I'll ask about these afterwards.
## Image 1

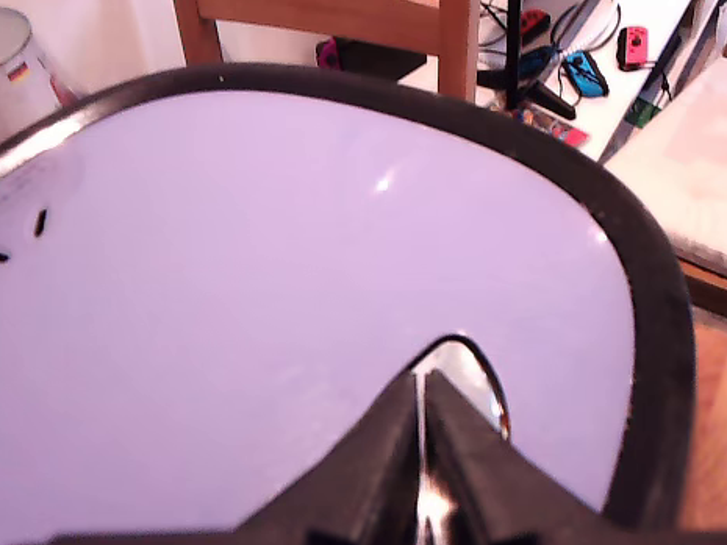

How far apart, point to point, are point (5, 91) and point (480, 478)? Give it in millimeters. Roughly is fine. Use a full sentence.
Point (5, 91) and point (480, 478) sit about 362 mm from each other.
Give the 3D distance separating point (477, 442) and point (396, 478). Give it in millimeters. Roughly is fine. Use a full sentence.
Taking depth into account, point (477, 442) and point (396, 478) are 13 mm apart.
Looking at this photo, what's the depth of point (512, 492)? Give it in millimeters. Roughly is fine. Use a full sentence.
The camera sees point (512, 492) at a depth of 88 mm.
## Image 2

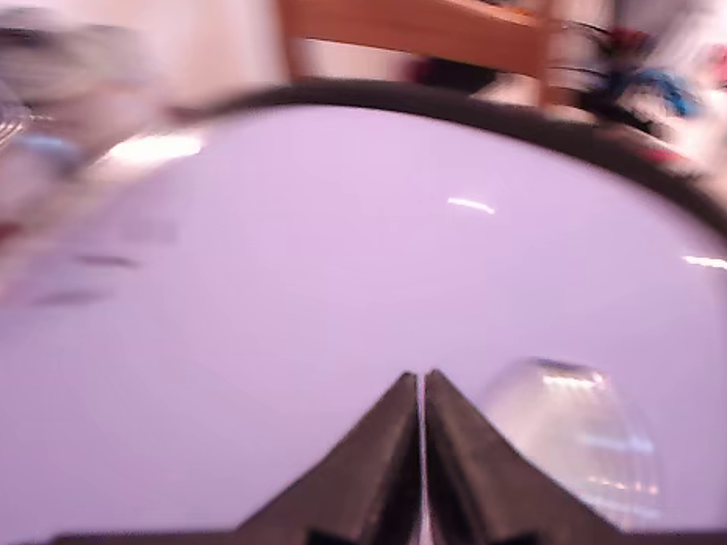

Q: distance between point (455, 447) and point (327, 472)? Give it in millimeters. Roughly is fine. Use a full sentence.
The Euclidean distance from point (455, 447) to point (327, 472) measures 19 mm.
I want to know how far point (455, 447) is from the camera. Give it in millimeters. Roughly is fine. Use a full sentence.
The z-distance from the camera to point (455, 447) is 101 mm.
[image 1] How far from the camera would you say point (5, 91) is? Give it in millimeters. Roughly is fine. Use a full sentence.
Relative to the camera, point (5, 91) sits at a depth of 369 mm.
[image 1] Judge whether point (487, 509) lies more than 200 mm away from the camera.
No
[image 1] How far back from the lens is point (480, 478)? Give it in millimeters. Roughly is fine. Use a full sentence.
In camera coordinates, point (480, 478) has a depth of 92 mm.
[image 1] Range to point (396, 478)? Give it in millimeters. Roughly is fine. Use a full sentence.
Relative to the camera, point (396, 478) sits at a depth of 99 mm.
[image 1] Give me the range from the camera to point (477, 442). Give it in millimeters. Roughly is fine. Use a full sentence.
The camera is separated from point (477, 442) by 101 mm.
